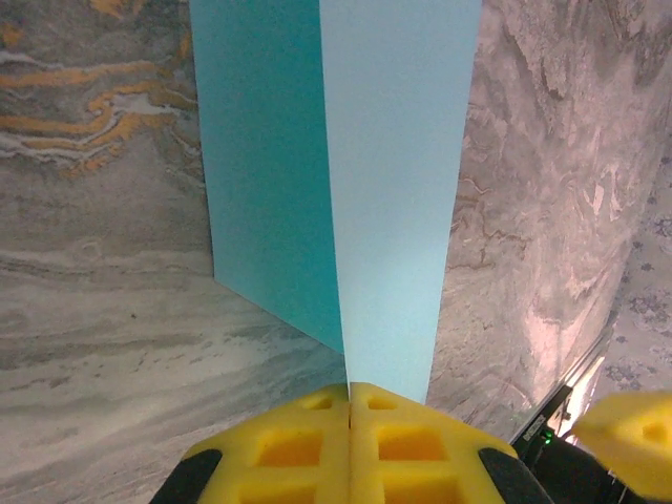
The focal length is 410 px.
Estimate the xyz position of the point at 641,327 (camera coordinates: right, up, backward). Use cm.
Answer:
(42.9, -10.6, -58.2)

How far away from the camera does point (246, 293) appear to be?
0.300ft

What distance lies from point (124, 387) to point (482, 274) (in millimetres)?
164

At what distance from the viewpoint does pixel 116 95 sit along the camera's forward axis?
0.069 meters

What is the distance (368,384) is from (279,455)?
2.4cm

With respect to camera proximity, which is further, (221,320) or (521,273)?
(521,273)

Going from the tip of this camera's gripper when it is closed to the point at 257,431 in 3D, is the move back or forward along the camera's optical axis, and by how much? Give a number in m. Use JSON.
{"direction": "back", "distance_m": 0.023}

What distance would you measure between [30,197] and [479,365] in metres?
0.230

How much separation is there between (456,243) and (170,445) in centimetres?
12.7

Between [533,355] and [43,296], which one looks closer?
[43,296]

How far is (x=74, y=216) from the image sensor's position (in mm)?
70

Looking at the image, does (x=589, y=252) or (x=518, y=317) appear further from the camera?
(x=589, y=252)

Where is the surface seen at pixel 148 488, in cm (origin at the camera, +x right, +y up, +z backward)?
(-4.7, -5.7, -9.9)

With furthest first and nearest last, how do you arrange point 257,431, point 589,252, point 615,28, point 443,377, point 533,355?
point 589,252 → point 533,355 → point 615,28 → point 443,377 → point 257,431

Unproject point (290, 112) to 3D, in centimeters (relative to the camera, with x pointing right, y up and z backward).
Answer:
(-0.9, 2.5, -7.2)

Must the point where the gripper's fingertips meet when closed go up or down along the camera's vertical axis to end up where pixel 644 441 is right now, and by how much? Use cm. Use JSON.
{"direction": "down", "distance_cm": 1.8}

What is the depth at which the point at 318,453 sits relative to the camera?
0.234 feet

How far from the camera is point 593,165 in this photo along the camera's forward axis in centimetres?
28.3

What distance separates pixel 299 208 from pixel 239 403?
64 millimetres

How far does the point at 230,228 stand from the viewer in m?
0.086

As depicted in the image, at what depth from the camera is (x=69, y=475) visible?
8.4cm

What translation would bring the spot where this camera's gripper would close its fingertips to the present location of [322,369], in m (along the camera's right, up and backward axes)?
(-0.007, -0.003, -0.041)

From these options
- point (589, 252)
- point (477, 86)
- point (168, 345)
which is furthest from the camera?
point (589, 252)

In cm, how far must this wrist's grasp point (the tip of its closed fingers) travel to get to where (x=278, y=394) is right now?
3.6

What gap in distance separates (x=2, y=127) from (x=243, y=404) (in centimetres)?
8.3

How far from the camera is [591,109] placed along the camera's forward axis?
0.244 meters

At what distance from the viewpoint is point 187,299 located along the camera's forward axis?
0.299 feet
